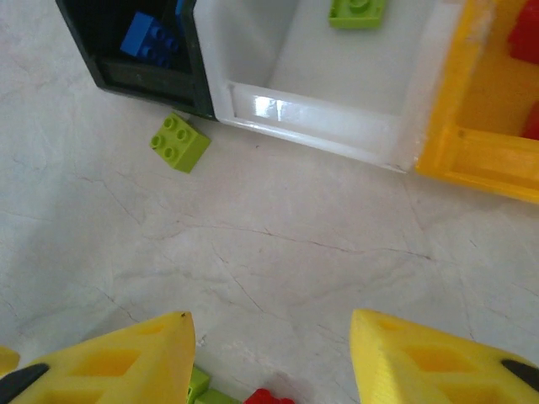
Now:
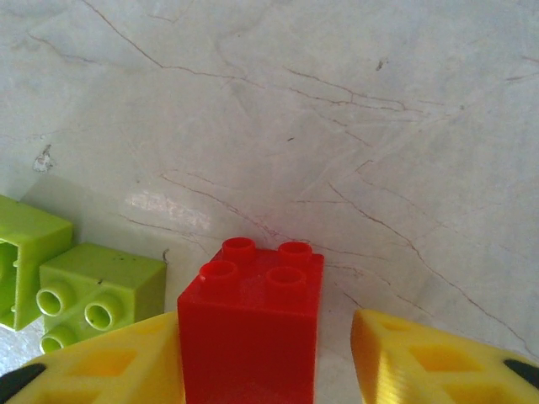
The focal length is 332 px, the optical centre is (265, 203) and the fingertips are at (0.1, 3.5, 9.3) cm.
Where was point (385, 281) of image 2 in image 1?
out of view
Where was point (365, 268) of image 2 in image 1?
out of view
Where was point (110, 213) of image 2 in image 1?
[228, 374]
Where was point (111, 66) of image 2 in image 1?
[241, 307]
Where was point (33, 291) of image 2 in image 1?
out of view
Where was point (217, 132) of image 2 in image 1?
[285, 345]
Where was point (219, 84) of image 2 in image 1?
[287, 324]
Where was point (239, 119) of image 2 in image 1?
[295, 341]
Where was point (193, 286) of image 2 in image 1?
out of view
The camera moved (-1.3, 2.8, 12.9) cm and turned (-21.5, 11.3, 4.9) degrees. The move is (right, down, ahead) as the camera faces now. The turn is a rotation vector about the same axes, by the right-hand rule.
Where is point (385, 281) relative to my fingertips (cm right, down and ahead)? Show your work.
In image 1: out of view, so can't triangulate
Estimated depth ≈ 9.5 cm
Right of the camera = (x - centre x) × depth / focal length = (385 - 265) × 9.5 / 332 = 3.4 cm
Down from the camera = (y - centre y) × depth / focal length = (281 - 203) × 9.5 / 332 = 2.2 cm
From the fingertips = (right, down, depth) - fingertips = (3.4, 2.2, 9.5) - (0.1, 3.5, 9.3) = (3.3, -1.3, 0.2) cm
Between the fingers? maybe
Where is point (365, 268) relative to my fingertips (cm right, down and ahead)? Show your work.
In image 1: out of view, so can't triangulate
Estimated depth ≈ 9.5 cm
Right of the camera = (x - centre x) × depth / focal length = (365 - 265) × 9.5 / 332 = 2.9 cm
Down from the camera = (y - centre y) × depth / focal length = (268 - 203) × 9.5 / 332 = 1.9 cm
From the fingertips = (right, down, depth) - fingertips = (2.9, 1.9, 9.5) - (0.1, 3.5, 9.3) = (2.8, -1.6, 0.2) cm
Between the fingers? maybe
